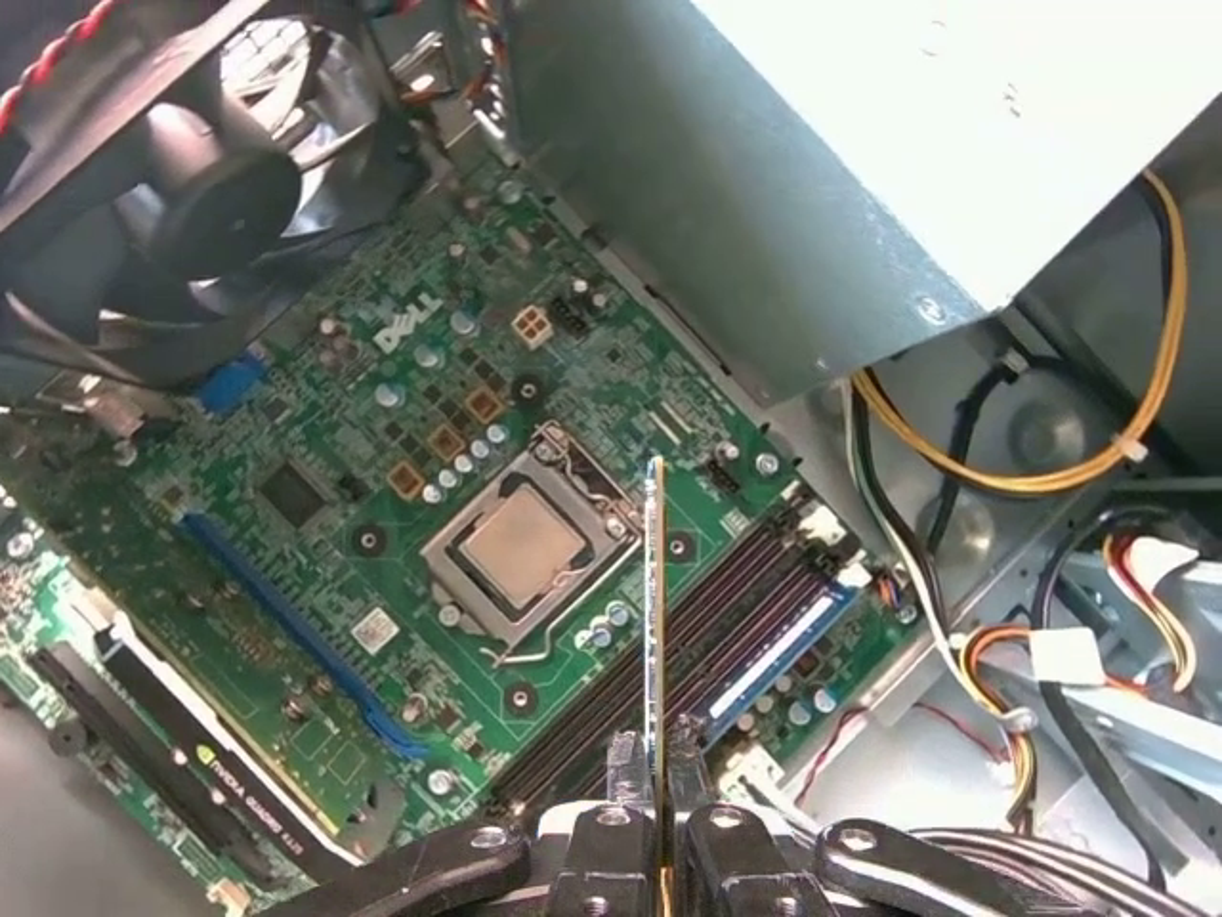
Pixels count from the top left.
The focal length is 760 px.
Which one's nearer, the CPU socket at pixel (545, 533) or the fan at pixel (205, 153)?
fan

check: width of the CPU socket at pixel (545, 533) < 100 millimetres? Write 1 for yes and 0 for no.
1

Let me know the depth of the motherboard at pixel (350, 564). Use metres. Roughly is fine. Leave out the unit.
0.26

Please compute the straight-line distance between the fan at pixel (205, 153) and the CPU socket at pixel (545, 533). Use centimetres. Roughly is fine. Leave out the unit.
15

